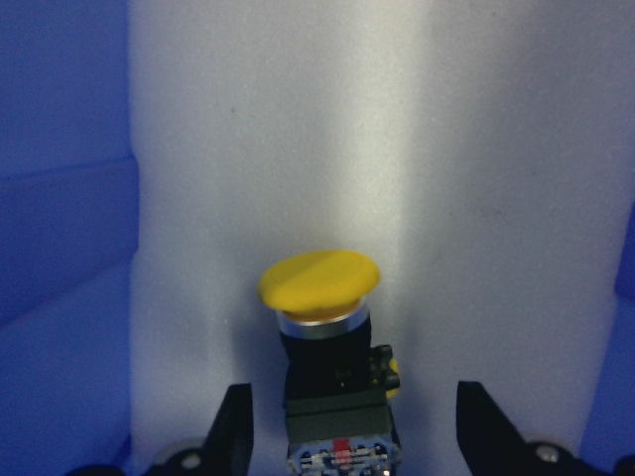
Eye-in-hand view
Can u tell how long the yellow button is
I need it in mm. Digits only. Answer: 40
